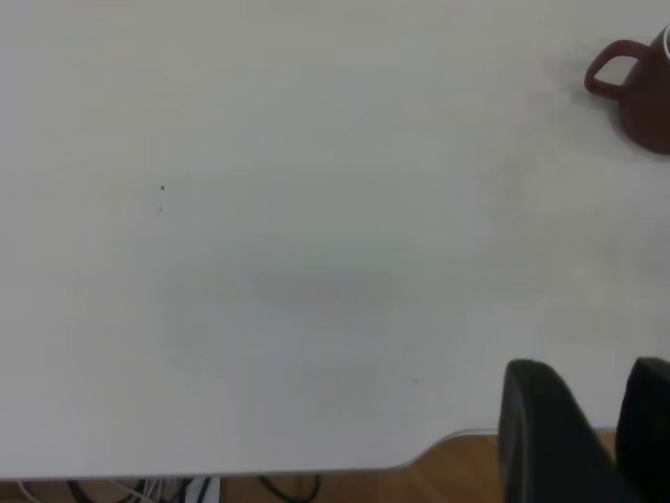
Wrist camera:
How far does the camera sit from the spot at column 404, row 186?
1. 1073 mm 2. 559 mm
2.
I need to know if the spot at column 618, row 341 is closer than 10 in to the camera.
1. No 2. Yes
1.
